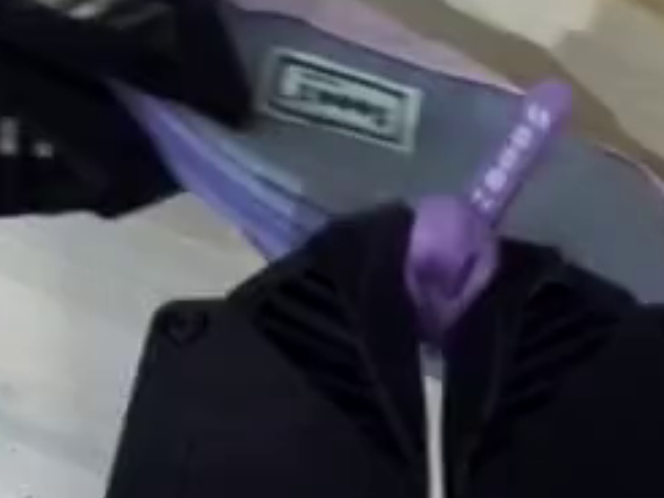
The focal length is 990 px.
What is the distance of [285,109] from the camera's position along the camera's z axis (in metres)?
0.235

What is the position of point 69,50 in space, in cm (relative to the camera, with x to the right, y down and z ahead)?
(-5.1, -3.9, 19.9)

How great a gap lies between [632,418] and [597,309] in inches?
1.07

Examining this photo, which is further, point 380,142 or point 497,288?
point 380,142

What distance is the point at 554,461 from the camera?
0.135 m

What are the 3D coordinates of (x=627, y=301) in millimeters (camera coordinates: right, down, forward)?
(50, 9, 163)

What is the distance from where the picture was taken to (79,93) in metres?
0.209

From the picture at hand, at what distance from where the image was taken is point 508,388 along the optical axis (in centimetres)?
15.5

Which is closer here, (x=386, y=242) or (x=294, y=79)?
(x=386, y=242)

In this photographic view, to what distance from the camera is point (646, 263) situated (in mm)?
215

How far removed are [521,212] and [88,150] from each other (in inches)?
3.66

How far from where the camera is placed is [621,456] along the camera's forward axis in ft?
0.439

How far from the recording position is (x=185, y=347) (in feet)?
0.529

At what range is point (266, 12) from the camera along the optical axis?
246mm

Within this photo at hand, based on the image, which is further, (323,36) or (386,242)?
(323,36)

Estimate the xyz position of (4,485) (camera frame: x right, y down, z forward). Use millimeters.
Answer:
(-132, 96, 426)

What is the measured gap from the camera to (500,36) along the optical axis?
1.042ft

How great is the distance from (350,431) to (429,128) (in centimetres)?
10.2

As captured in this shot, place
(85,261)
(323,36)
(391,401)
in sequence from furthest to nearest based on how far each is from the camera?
(85,261)
(323,36)
(391,401)

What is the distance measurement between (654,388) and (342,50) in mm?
129

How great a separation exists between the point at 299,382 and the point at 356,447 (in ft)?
0.053

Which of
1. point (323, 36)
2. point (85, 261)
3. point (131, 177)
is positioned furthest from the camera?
point (85, 261)
